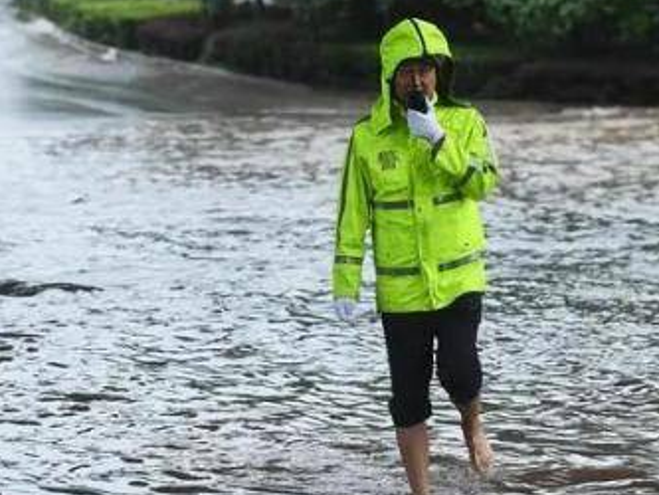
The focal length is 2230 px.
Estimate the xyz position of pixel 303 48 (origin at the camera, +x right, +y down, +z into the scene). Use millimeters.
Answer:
(-461, -3568, 39988)

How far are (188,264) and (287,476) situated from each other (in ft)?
21.9

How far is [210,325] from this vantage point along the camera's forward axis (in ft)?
40.5

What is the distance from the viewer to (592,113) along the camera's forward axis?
3094cm

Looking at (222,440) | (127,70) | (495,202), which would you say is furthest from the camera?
(127,70)

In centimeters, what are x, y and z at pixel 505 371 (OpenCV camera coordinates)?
(86, 60, 1083)

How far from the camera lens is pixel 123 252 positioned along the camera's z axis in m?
15.7

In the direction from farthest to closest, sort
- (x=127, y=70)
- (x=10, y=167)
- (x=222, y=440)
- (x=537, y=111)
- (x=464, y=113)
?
(x=127, y=70)
(x=537, y=111)
(x=10, y=167)
(x=222, y=440)
(x=464, y=113)

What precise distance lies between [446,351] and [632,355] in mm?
3571

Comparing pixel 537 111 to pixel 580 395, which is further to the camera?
pixel 537 111

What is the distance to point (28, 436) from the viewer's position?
9.32m

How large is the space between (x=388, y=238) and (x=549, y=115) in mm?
23222

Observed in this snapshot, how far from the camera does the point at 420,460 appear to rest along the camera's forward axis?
791 cm

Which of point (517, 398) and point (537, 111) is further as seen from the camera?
point (537, 111)

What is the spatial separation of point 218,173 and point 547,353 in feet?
36.2

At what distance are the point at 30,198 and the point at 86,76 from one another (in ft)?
66.5

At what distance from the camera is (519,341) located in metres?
11.7

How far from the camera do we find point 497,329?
475 inches

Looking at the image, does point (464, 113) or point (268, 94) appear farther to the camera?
point (268, 94)

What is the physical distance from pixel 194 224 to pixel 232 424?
26.2ft

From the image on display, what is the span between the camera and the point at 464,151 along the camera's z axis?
7.63m

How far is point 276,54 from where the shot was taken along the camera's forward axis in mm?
40496

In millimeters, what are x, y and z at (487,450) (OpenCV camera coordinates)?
(592, 758, 8318)
